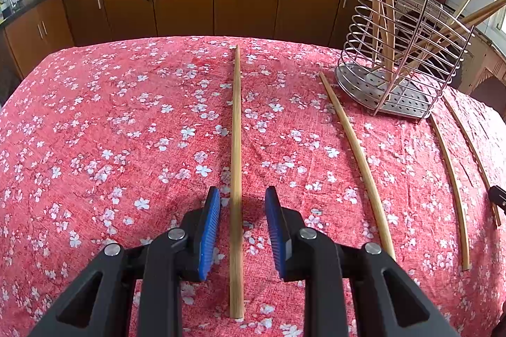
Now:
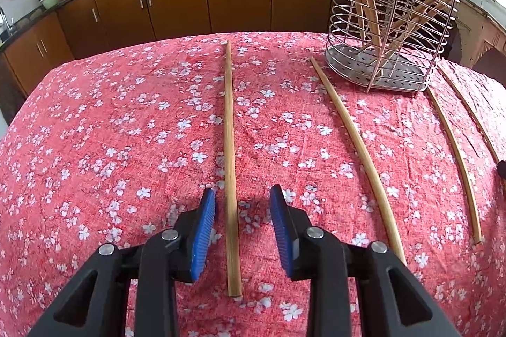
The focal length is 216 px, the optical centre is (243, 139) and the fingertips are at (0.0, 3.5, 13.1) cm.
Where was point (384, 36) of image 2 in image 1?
[399, 62]
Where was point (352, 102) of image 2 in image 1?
[359, 125]
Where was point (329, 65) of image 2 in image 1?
[339, 83]
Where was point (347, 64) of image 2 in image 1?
[356, 84]
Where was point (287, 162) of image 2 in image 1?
[294, 182]
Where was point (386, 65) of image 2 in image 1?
[395, 90]
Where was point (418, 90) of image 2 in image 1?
[422, 117]
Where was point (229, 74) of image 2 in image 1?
[238, 82]
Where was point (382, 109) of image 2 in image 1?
[388, 133]
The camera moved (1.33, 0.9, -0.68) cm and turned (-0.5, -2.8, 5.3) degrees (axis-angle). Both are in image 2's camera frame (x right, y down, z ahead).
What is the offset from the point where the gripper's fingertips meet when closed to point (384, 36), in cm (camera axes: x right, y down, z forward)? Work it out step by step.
In image 1: (399, 62)
Lens distortion: too large to triangulate
Depth by eye ≈ 14.4 cm
Right of the camera ≈ 12.4 cm
Down from the camera ≈ -9.1 cm
Offset = (right, down, depth) − fingertips = (12.4, -9.1, 14.4) − (0.0, 3.5, 13.1) = (12.4, -12.6, 1.3) cm
Between the fingers? no
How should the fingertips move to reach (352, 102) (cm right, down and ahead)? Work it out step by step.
In image 1: (359, 125)
Lens distortion: too large to triangulate
Depth by eye ≈ 18.0 cm
Right of the camera ≈ 10.2 cm
Down from the camera ≈ -3.4 cm
Offset = (right, down, depth) − fingertips = (10.2, -3.4, 18.0) − (0.0, 3.5, 13.1) = (10.2, -6.9, 4.9) cm
Between the fingers? no
